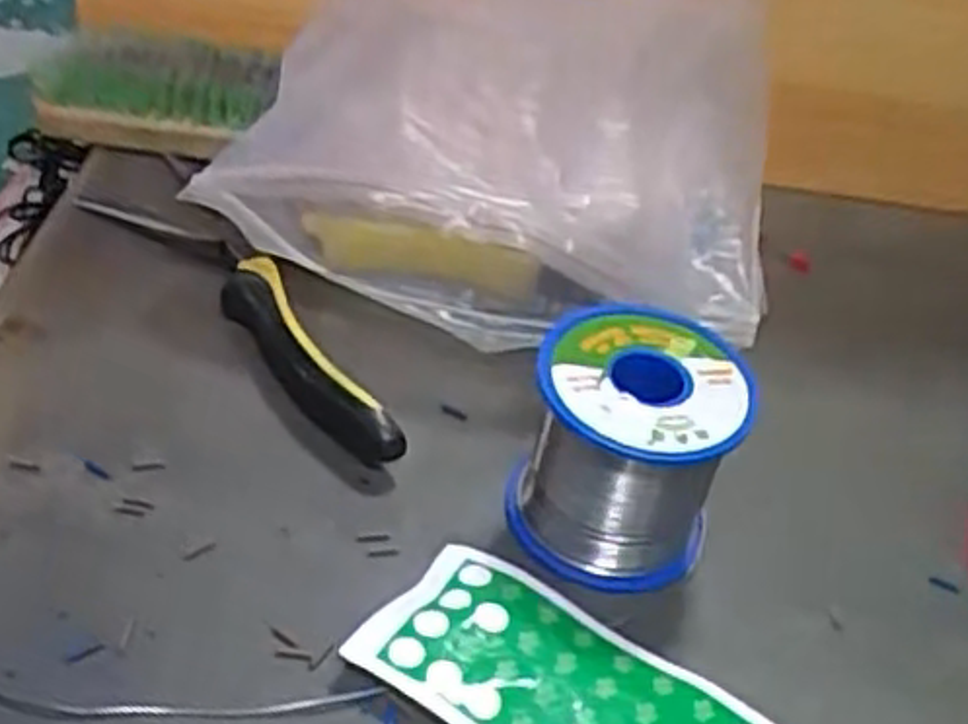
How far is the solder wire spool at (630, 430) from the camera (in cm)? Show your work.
Opposite edges: (664, 311), (602, 590)
Physical size: about 9.1 cm
Size in the image = sqrt((664 - 602)^2 + (590 - 311)^2) = 286 px
Focal length: about 1190 px
Distance from the camera = focal length * physical size / size in the image = 1190 * 9.1 / 286 = 37.9 cm
